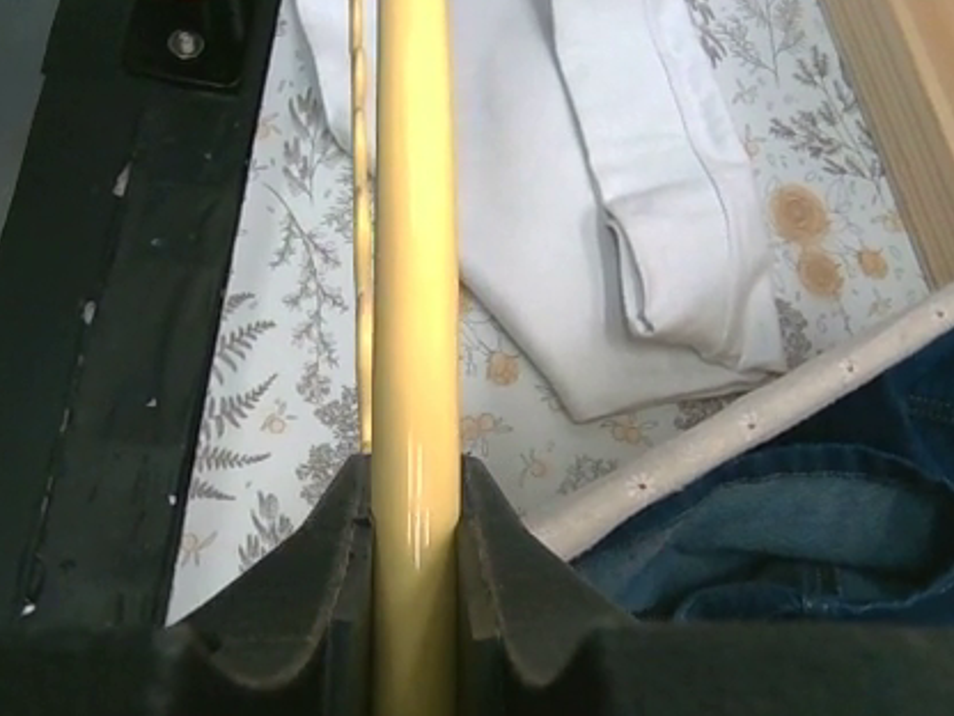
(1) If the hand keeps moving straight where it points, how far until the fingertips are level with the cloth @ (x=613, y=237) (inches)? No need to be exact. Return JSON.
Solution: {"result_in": 12}
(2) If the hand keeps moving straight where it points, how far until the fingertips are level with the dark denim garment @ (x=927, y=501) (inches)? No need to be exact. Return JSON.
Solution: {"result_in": 4}
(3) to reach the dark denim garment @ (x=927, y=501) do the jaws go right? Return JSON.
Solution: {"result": true}
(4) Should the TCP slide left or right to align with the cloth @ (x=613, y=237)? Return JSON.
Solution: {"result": "right"}
